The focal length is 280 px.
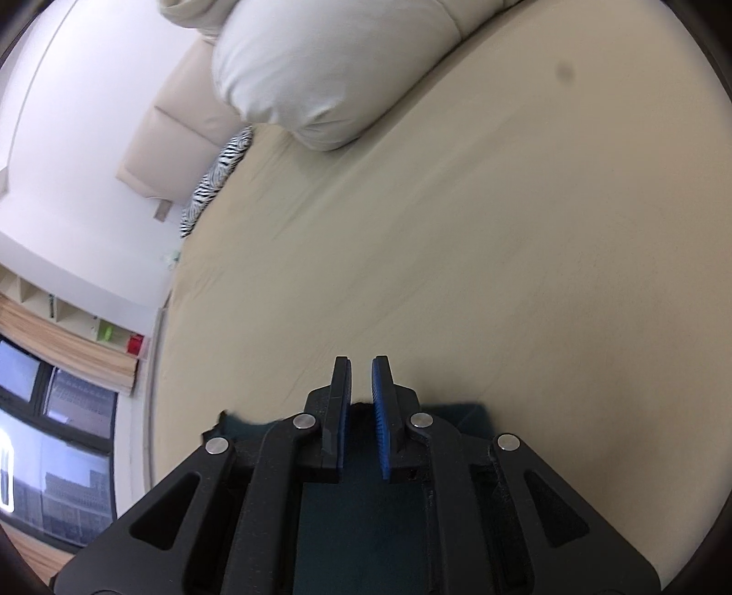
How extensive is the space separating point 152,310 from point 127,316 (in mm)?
228

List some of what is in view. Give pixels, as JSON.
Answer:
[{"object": "window", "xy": [55, 435]}]

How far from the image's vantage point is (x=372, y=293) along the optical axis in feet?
0.559

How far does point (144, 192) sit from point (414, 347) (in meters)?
1.844

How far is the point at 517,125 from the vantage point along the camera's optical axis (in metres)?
0.131

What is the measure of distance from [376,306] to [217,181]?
1130mm

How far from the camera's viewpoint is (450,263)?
0.140 m

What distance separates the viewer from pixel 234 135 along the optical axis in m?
1.153

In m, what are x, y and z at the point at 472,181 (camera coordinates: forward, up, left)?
(0.145, 0.067, -0.064)

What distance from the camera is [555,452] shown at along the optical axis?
75 millimetres

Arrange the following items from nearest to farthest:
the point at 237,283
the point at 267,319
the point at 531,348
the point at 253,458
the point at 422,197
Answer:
the point at 253,458
the point at 531,348
the point at 422,197
the point at 267,319
the point at 237,283

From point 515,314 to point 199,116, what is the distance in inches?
61.27

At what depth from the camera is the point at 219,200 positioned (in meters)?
0.848

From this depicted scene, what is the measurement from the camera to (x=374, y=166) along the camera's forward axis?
0.728ft

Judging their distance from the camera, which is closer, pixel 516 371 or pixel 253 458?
pixel 253 458

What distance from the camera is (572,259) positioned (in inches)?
3.75

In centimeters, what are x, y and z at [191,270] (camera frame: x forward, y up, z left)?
(70.0, 7.7, 47.7)

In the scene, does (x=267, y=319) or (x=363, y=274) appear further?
(x=267, y=319)
